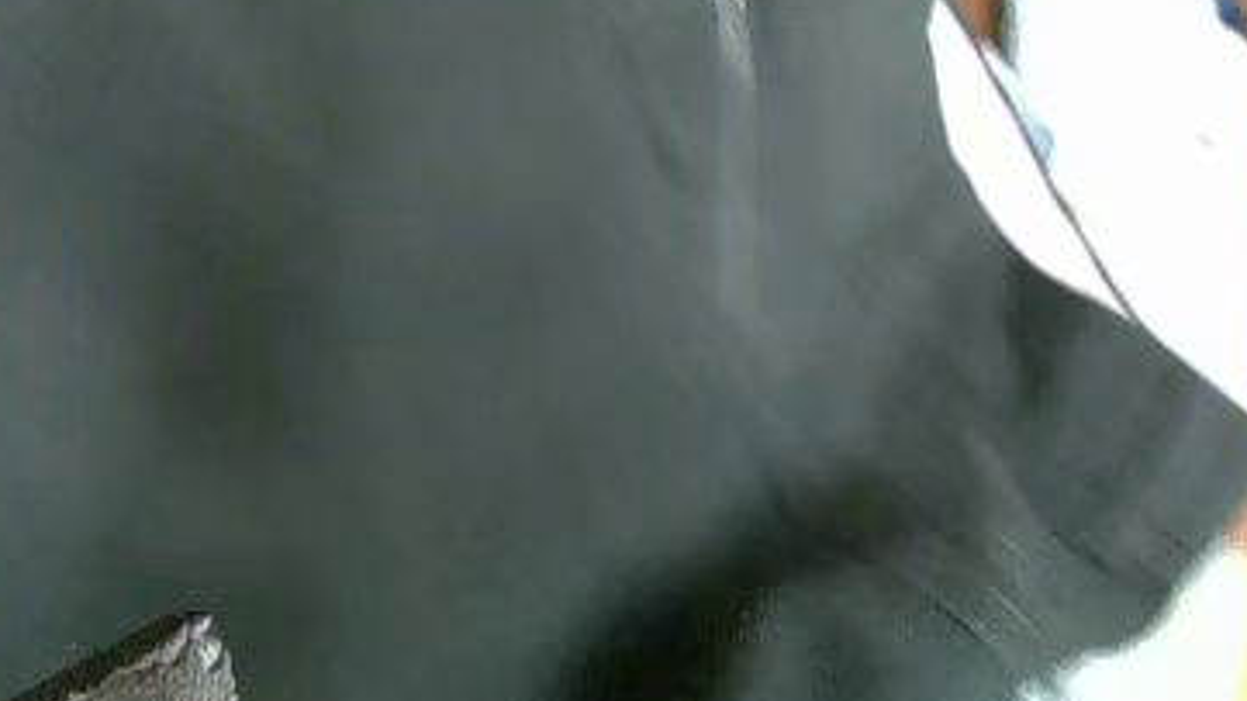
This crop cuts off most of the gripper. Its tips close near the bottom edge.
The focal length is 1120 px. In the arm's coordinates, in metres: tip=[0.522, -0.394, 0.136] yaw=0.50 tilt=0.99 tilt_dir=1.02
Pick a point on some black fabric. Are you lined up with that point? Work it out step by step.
Black fabric: at (208, 198)
Spot straight below the gripper: (86, 459)
Gap right in the picture ~ 0.019 m
Gap up in the picture ~ 0.043 m
Picture right, in the arm's axes = (cos(yaw), sin(yaw)) = (cos(0.50), sin(0.50)) = (0.878, 0.479)
Picture up, in the arm's axes = (-sin(yaw), cos(yaw)) = (-0.479, 0.878)
Move = gap right * picture right + gap up * picture up = 0.019 * (0.878, 0.479) + 0.043 * (-0.479, 0.878) = (-0.004, 0.047) m
Goal = tip + move = (0.522, -0.394) + (-0.004, 0.047) = (0.518, -0.347) m
Length of the move = sqrt((-0.004)**2 + 0.047**2) = 0.047 m
Lined up (within 0.02 m)? 0.047 >= 0.02, so no
